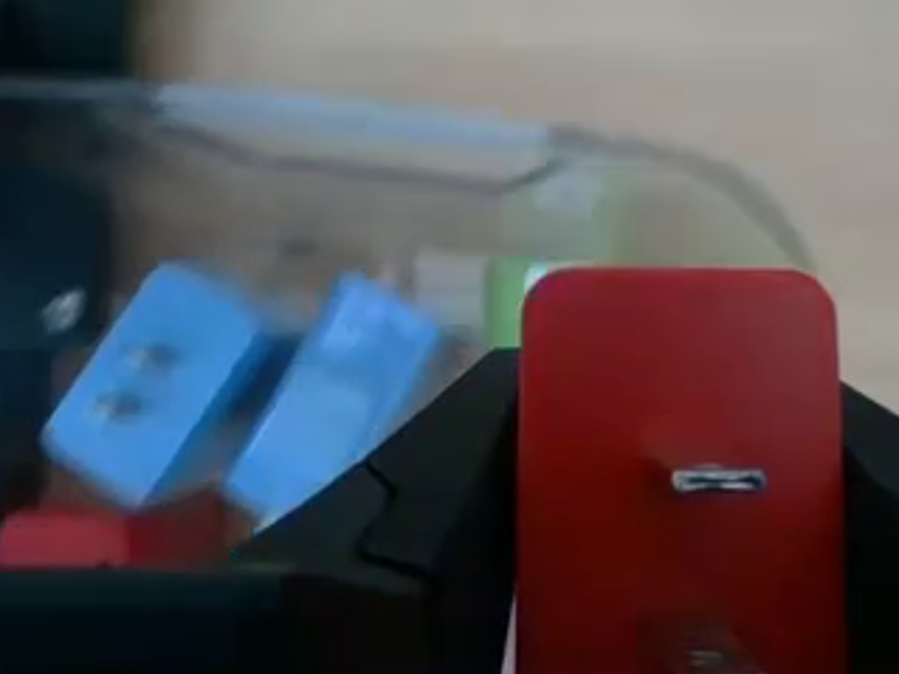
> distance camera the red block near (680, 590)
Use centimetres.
about 7.7 centimetres
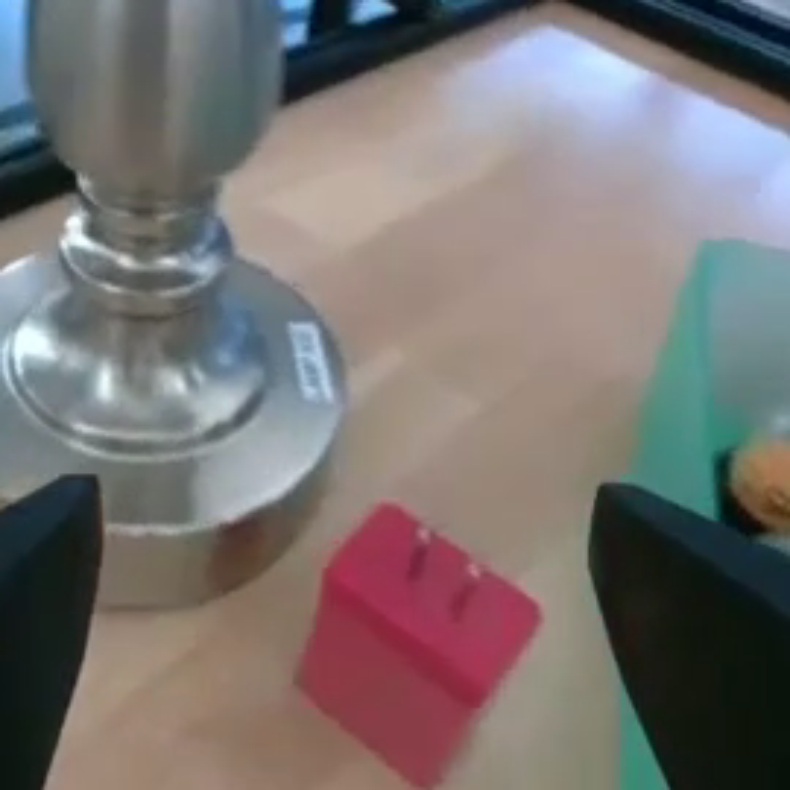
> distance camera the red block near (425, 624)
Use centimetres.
about 20.9 centimetres
